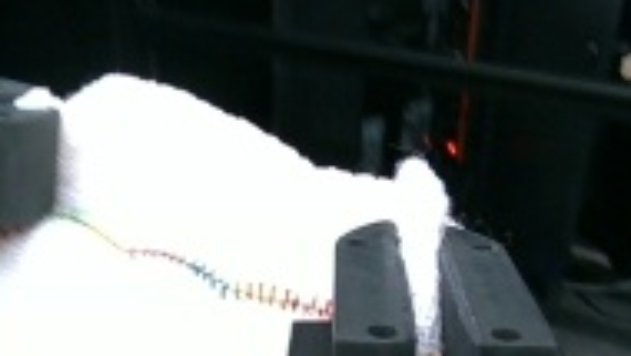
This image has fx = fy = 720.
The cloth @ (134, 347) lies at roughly 14 cm from the camera.
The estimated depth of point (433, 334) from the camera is 10 cm.
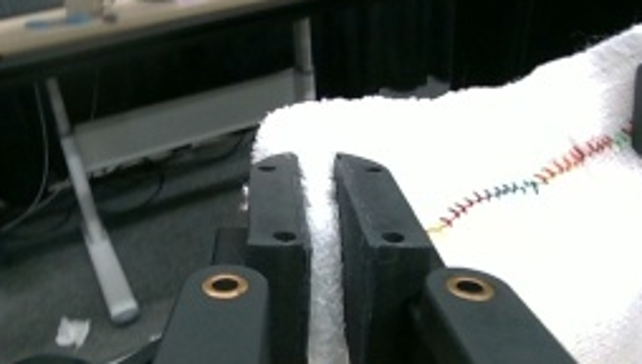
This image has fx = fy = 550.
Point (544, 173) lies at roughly 13 cm from the camera.
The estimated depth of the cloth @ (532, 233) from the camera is 12 cm.
